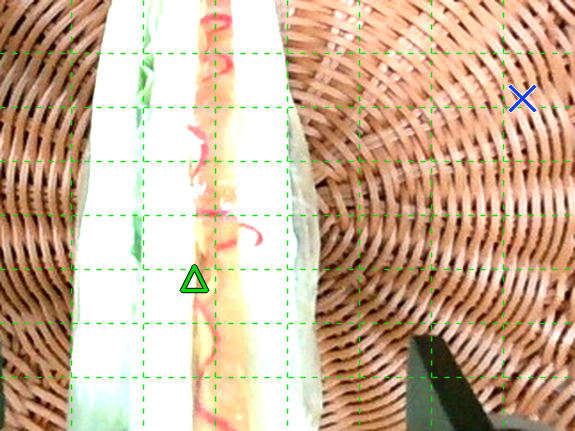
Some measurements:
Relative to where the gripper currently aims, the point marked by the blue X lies 9.7 cm to the right and 5.0 cm up.
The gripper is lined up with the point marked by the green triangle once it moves 0.2 cm to the left and 2.2 cm up.
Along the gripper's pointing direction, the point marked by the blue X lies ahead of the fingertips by 6.8 cm.
